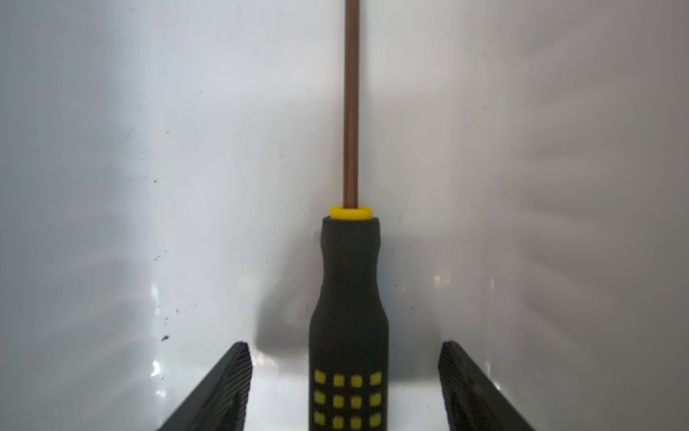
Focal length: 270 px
(1) I'd like to know the distance between the point at <249, 119> and the dotted handle at pixel <349, 284>.
Solution: 6.4 cm
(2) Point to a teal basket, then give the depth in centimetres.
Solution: not in view
